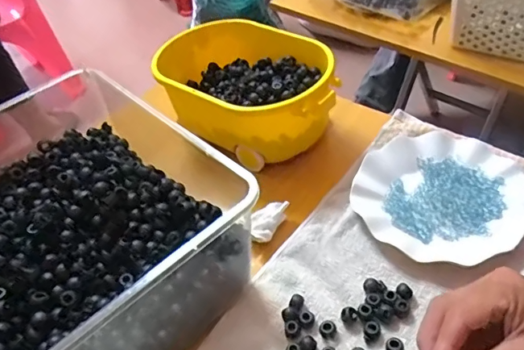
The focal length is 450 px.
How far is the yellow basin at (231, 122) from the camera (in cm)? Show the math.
Opposite edges: (153, 78), (338, 78)
Real span ≈ 24.3 cm
Apparent span = 338 − 153 = 185 px
Depth = focal length × real span / apparent span = 450 × 24.3 / 185 = 59.1 cm
